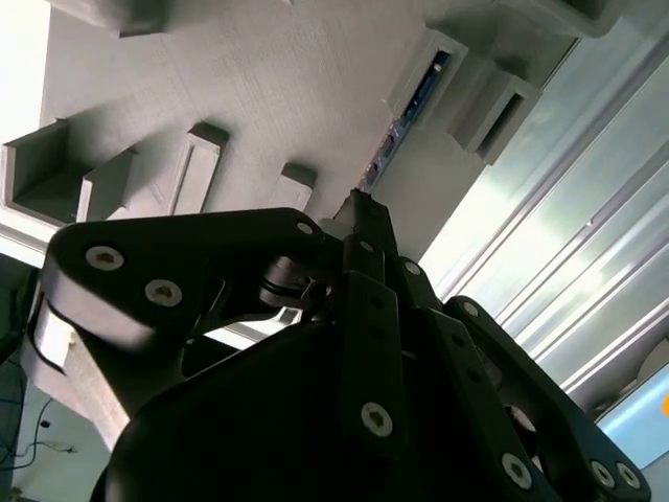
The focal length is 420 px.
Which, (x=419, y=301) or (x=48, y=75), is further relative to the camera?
(x=48, y=75)

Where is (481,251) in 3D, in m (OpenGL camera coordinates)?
(0.085, -0.002, -0.236)

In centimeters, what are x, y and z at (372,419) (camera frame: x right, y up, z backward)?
(0.6, -2.8, -6.6)

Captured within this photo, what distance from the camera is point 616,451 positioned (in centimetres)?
9.1

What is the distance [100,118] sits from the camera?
0.653 ft

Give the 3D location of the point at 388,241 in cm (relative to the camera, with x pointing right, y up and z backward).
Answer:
(1.9, 0.2, -14.0)

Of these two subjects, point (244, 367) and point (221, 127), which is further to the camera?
point (221, 127)

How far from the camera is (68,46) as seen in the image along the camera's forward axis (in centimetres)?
18.3

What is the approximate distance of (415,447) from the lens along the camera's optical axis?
7.2 cm

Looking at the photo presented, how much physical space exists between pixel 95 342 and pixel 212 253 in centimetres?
2.9

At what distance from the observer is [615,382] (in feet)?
0.932

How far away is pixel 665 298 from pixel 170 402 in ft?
0.959

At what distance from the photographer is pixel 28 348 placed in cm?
8.2

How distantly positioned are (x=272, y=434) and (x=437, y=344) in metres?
0.044

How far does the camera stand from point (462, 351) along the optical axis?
0.301 ft

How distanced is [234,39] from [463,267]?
16.9 cm

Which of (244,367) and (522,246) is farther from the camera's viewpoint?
(522,246)

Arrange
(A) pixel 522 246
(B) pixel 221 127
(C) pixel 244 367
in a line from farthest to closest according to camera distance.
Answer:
(A) pixel 522 246 > (B) pixel 221 127 > (C) pixel 244 367

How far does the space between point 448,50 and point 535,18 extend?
36 mm

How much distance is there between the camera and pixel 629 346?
0.268 meters

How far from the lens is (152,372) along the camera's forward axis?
0.073 m

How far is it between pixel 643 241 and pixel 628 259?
0.51 inches

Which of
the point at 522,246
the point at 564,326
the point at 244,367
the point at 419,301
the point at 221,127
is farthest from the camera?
the point at 564,326
